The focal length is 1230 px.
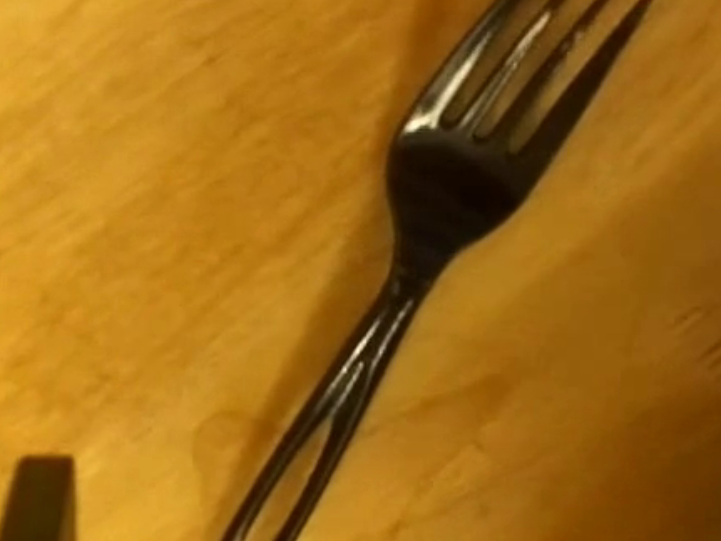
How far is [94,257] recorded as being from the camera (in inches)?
9.21

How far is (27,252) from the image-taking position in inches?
9.09

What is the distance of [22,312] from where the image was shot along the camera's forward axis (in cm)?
23.4

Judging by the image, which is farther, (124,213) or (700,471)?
(700,471)

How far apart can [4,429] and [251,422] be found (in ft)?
0.166

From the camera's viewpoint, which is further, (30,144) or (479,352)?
(479,352)

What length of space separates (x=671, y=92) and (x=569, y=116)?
0.071ft

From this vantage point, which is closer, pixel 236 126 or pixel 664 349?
pixel 236 126

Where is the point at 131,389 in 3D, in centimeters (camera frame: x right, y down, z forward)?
(-4.6, 2.4, 24.3)

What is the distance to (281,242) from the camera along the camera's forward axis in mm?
240

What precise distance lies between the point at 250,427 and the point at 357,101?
0.069 meters

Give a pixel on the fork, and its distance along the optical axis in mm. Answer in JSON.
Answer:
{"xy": [459, 186], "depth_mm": 237}

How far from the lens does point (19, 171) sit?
0.227 m

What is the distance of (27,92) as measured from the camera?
0.223 metres

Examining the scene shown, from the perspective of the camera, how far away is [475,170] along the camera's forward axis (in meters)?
0.237

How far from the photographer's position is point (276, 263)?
0.241 metres

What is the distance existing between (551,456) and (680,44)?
0.279 ft

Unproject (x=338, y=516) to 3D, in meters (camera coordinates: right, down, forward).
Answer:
(-0.005, 0.052, 0.259)
